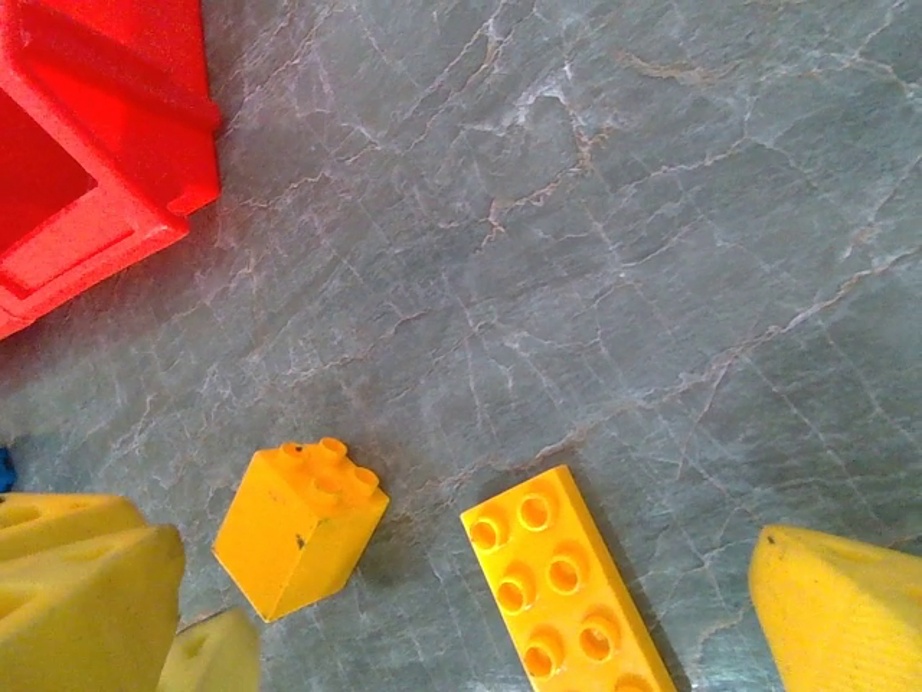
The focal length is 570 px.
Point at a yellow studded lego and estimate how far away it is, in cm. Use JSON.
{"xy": [581, 637], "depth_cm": 13.1}
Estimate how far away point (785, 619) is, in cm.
8.5
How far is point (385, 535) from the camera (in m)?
0.179
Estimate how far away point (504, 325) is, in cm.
16.2
